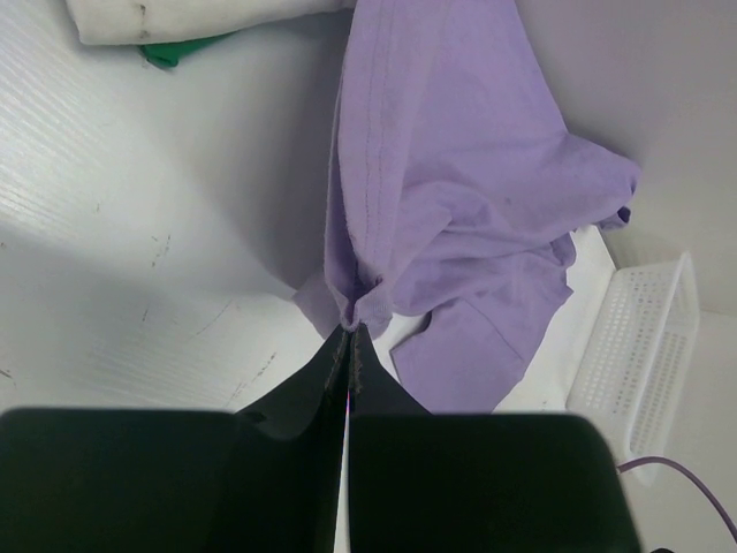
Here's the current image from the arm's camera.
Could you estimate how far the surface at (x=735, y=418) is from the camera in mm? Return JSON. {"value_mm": 779}
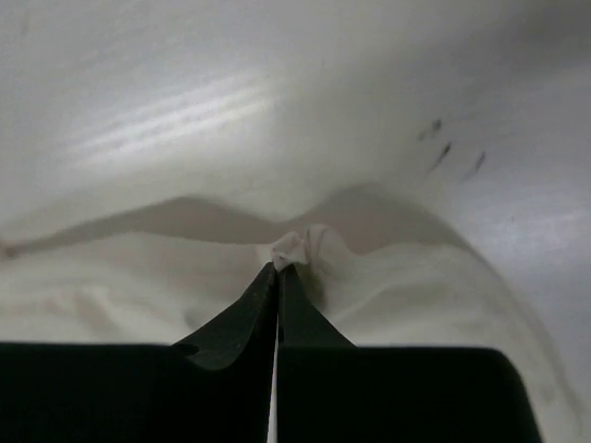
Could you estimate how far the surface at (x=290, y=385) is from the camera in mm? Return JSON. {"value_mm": 32}
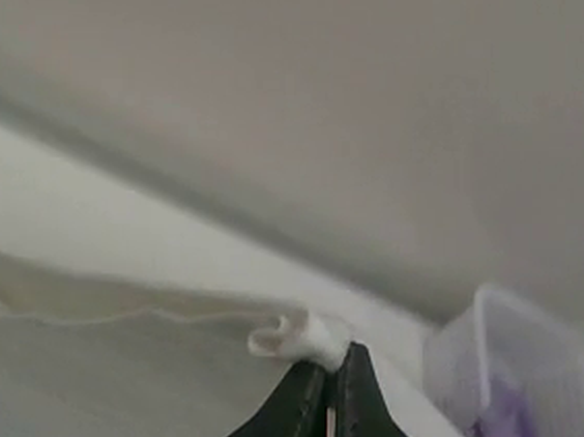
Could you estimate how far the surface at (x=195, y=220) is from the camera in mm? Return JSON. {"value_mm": 753}
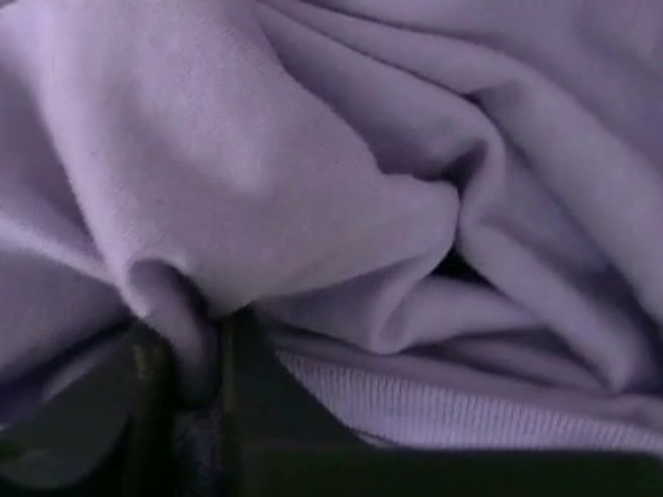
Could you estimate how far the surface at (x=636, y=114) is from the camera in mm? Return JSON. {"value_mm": 150}
